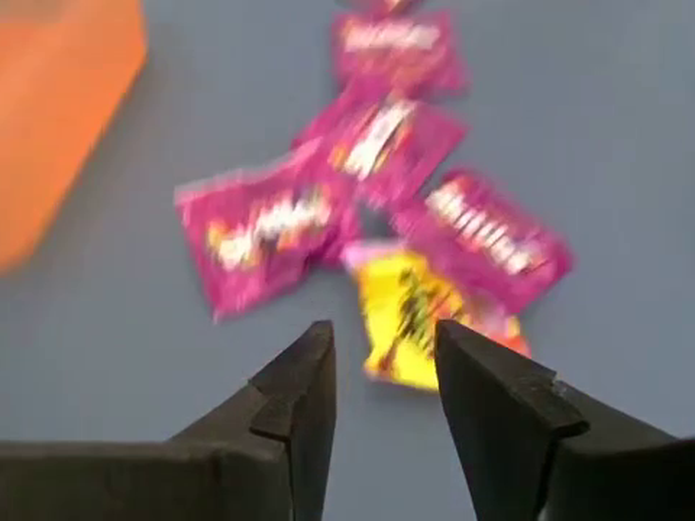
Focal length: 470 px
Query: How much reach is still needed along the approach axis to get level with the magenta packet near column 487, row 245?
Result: About 11.8 cm.
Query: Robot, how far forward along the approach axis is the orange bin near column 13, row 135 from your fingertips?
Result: About 9.5 cm.
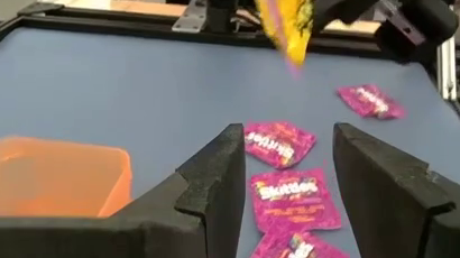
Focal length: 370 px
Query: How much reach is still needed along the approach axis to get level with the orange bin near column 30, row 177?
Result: About 18.0 cm.
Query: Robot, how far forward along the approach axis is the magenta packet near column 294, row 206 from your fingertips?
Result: About 18.9 cm.
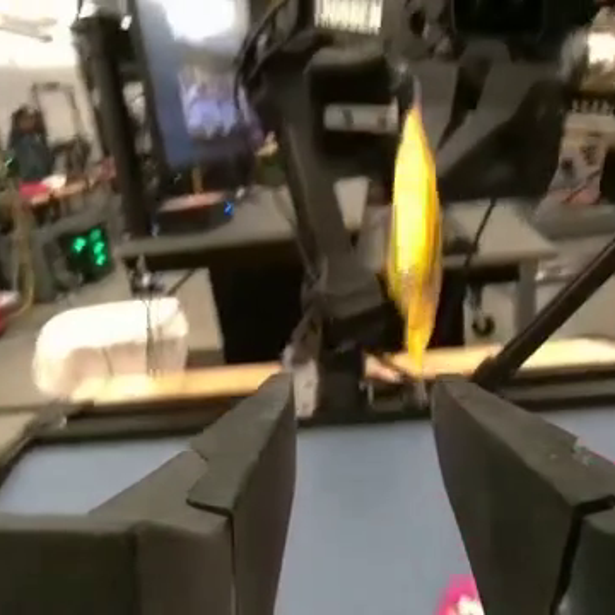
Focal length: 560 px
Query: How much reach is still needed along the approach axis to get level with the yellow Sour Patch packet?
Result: About 9.0 cm.
